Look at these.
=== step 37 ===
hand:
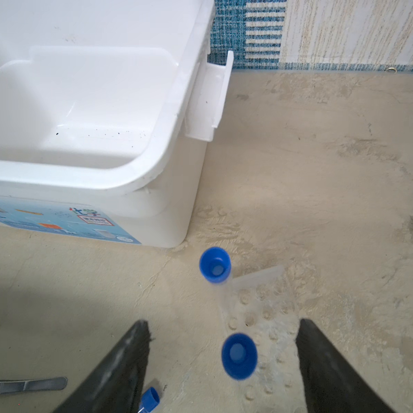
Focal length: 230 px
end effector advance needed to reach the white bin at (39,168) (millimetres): 73
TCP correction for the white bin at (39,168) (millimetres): 108 to the left, 43 up
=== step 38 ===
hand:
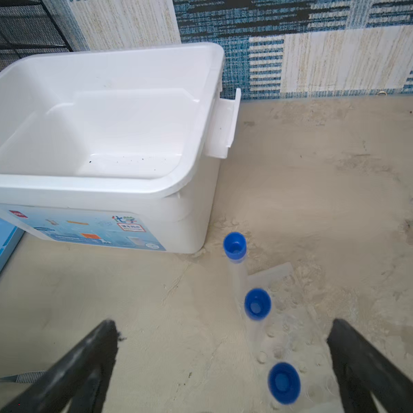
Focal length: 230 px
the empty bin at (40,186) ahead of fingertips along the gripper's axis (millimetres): 121
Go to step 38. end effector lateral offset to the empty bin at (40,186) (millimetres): 152 to the left
